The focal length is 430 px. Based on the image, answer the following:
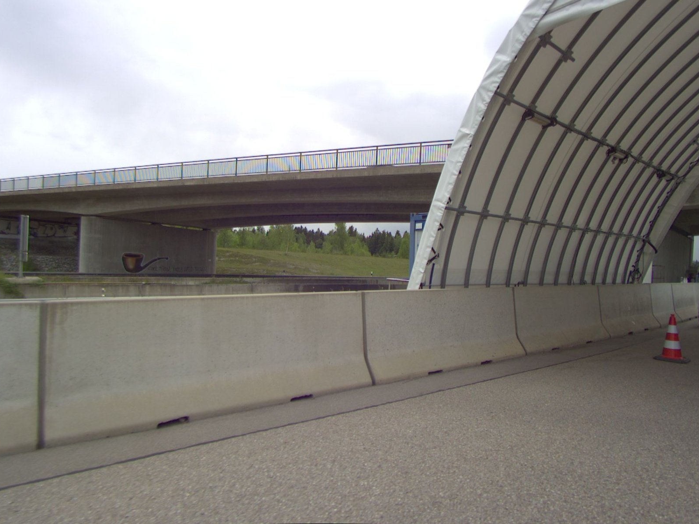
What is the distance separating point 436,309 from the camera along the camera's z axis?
21.4 feet

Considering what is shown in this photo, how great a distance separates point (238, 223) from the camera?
4355 centimetres

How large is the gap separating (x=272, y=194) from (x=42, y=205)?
27.8 m

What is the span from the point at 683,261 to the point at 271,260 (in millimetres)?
48138

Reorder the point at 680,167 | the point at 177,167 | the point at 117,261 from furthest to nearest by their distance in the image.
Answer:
the point at 117,261 → the point at 177,167 → the point at 680,167

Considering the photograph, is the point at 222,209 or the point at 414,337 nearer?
the point at 414,337

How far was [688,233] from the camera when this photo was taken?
28884 millimetres

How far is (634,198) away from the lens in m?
11.7

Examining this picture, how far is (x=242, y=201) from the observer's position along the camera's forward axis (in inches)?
1210

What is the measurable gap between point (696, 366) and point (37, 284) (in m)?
23.6

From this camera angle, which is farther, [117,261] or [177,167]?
[117,261]

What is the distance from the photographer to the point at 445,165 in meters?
6.73

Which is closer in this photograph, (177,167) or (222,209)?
(177,167)

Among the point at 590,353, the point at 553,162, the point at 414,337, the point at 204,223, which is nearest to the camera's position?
the point at 414,337

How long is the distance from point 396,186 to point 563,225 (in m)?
16.7

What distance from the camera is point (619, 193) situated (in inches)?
436

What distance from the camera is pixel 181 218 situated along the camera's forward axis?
132 ft

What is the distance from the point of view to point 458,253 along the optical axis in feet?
25.6

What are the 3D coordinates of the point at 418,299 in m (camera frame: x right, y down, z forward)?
(0.99, 0.52, 6.28)

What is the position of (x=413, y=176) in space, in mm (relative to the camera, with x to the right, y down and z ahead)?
(3510, -4579, 24240)

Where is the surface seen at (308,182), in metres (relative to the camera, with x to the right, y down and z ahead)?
(-2.64, -4.83, 27.30)

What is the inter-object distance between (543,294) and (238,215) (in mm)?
32132

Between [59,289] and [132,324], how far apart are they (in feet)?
66.0
